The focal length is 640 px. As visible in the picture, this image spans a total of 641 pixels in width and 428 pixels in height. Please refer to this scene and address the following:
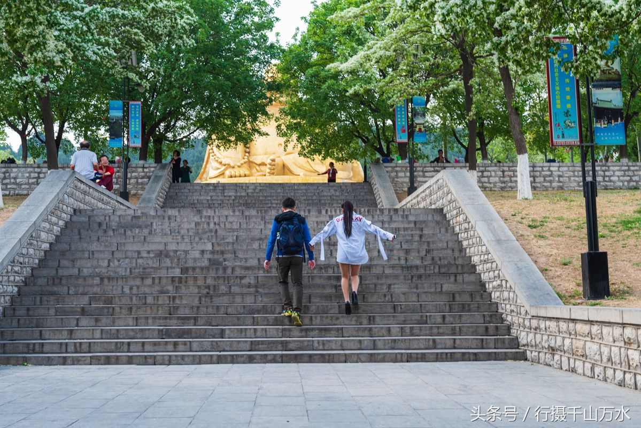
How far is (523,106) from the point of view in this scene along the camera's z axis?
19.1m

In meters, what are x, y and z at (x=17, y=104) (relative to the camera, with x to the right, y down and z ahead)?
(-12.39, -4.48, 26.39)

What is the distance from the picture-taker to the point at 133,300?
9578mm

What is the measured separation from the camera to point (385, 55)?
72.1ft

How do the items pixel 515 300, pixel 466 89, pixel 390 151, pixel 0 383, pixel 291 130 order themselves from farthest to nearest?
pixel 390 151, pixel 291 130, pixel 466 89, pixel 515 300, pixel 0 383

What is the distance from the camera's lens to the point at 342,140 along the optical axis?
29516 mm

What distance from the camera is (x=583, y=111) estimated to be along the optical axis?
33281 millimetres

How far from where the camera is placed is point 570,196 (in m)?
17.6

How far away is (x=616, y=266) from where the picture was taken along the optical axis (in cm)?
988

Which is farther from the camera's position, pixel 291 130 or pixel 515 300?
pixel 291 130

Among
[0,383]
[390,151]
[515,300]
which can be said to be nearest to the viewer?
[0,383]

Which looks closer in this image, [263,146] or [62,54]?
[62,54]

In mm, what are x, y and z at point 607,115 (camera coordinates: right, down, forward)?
(4367, -1503, 9820)

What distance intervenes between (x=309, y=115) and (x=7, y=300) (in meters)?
19.3

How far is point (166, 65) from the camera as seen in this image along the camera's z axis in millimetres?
25281

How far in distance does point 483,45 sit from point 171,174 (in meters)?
12.0

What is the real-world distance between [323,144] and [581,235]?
18.3m

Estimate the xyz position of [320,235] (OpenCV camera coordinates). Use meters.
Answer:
(0.00, 0.32, 9.47)

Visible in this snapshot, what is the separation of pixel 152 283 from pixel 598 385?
6.73 meters

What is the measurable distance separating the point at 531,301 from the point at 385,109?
20.1 metres

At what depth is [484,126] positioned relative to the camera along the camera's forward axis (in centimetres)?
3644

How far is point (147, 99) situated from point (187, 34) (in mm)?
4619

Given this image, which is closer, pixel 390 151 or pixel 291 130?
pixel 291 130
